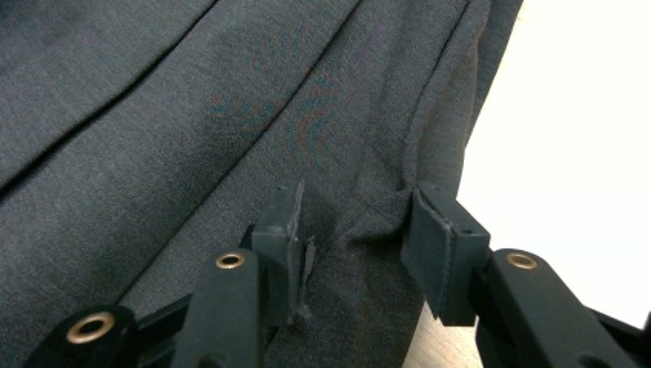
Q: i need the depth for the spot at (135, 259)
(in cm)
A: around 10.1 cm
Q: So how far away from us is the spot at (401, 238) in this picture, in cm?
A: around 9.7 cm
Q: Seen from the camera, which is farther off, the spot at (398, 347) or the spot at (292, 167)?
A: the spot at (292, 167)
